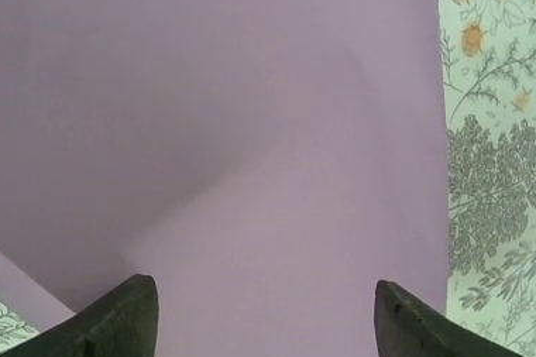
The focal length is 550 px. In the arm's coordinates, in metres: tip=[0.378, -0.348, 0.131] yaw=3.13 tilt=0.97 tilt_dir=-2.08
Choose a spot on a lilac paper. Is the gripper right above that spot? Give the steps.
Lilac paper: at (185, 92)
Going straight down, the gripper lands at: (159, 260)
Offset right in the image ~ 0.008 m
Offset up in the image ~ 0.062 m
Image right, in the arm's axes = (cos(yaw), sin(yaw)) = (cos(3.13), sin(3.13)) = (-1.000, 0.012)
Image up, in the arm's axes = (-sin(yaw), cos(yaw)) = (-0.012, -1.000)
Move = offset right * image right + offset up * image up = 0.008 * (-1.000, 0.012) + 0.062 * (-0.012, -1.000) = (-0.009, -0.062) m
Goal = tip + move = (0.378, -0.348) + (-0.009, -0.062) = (0.369, -0.410) m
Distance to move = sqrt((-0.009)**2 + (-0.062)**2) = 0.063 m
Lined up (within 0.02 m)? 0.063 >= 0.02, so no
